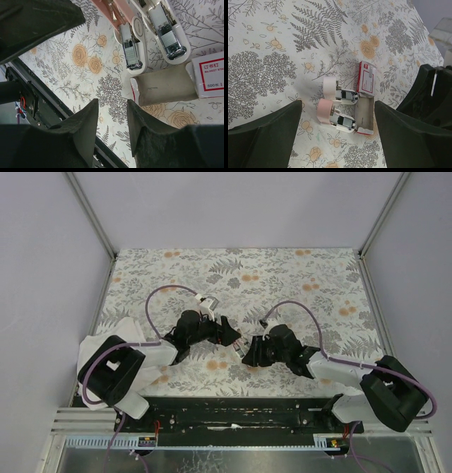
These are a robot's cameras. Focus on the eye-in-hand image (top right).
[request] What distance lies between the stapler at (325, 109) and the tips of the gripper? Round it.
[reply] 0.02m
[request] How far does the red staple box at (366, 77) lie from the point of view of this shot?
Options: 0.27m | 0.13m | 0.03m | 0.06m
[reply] 0.27m
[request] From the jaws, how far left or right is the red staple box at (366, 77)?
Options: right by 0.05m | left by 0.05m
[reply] right by 0.05m
